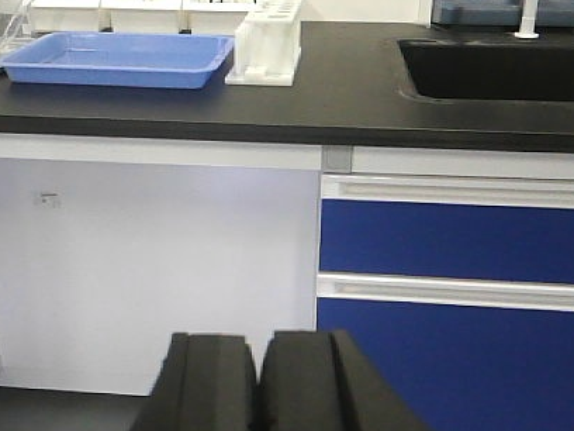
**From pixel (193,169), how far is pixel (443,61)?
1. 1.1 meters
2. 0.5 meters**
2.

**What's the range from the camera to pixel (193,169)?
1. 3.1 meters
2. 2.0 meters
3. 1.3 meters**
3.

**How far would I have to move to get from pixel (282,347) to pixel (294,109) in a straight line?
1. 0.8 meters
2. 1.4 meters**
1.

